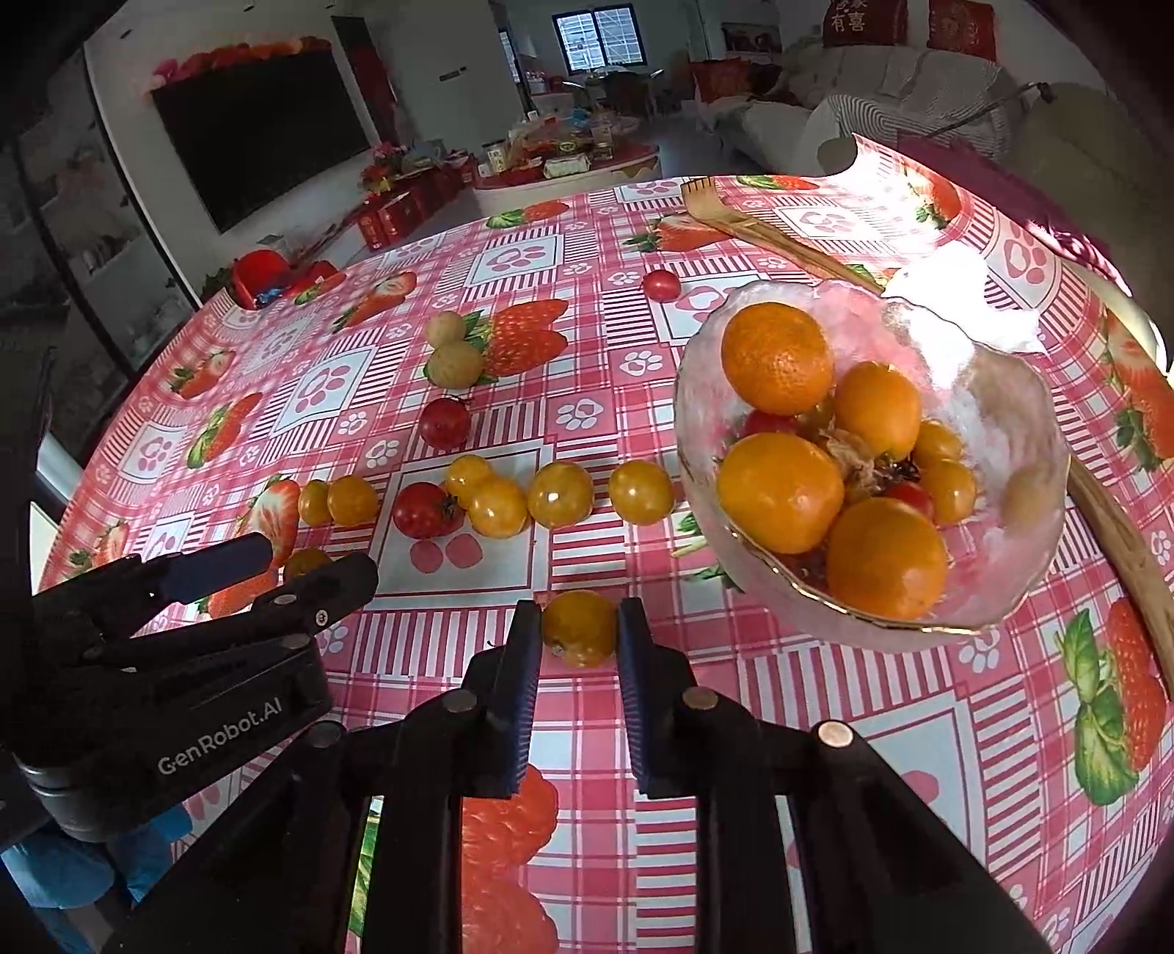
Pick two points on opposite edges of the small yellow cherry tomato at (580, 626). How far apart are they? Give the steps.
Physical span ≈ 2.1 cm
Edges: (580, 590), (580, 668)
Apparent span = 668 - 590 = 78 px
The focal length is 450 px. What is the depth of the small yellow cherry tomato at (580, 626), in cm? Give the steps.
Distance = focal length * physical span / apparent span = 450 * 2.1 / 78 = 12.1 cm
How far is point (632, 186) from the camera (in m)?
0.364
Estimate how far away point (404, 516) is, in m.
0.156
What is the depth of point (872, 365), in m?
0.122
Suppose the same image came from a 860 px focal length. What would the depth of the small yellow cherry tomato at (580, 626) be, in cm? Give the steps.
Distance = focal length * physical span / apparent span = 860 * 2.1 / 78 = 23.2 cm
